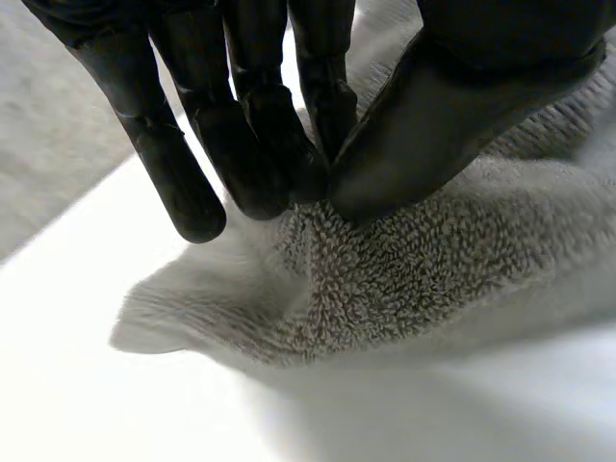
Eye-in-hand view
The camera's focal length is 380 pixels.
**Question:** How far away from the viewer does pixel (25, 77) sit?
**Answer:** 543 mm

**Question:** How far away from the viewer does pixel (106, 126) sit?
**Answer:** 626 mm

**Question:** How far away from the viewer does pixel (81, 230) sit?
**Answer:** 496 mm

